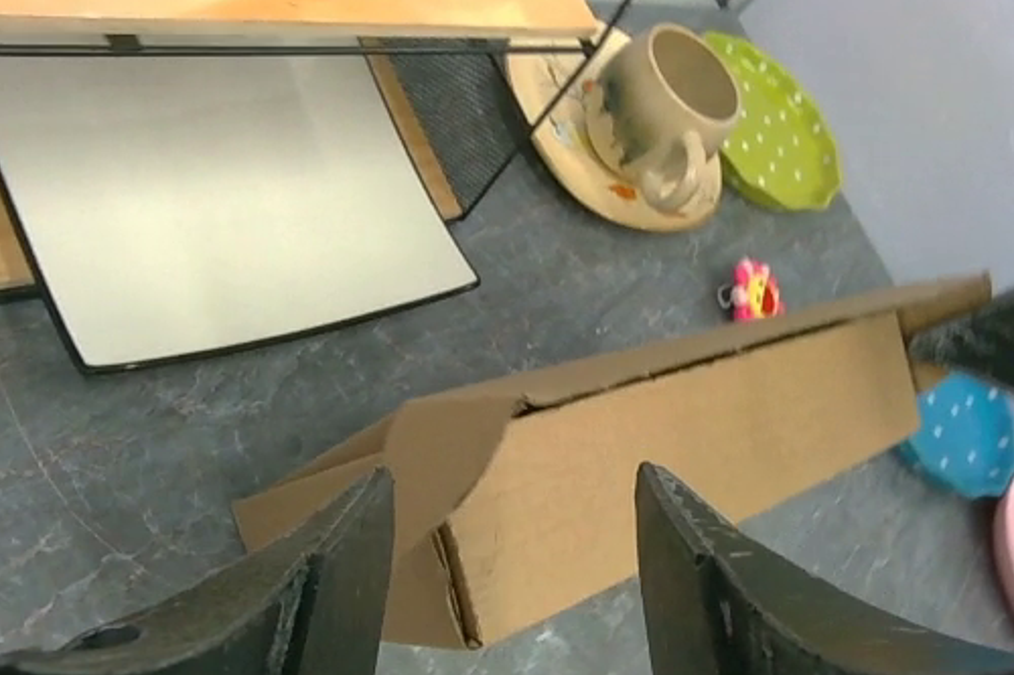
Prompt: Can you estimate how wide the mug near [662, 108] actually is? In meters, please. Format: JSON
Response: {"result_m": 0.099}

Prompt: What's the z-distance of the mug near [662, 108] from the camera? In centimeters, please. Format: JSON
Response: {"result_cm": 53.4}

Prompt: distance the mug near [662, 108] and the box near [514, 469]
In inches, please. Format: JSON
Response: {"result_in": 14.9}

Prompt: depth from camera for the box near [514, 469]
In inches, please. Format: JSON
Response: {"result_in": 9.3}

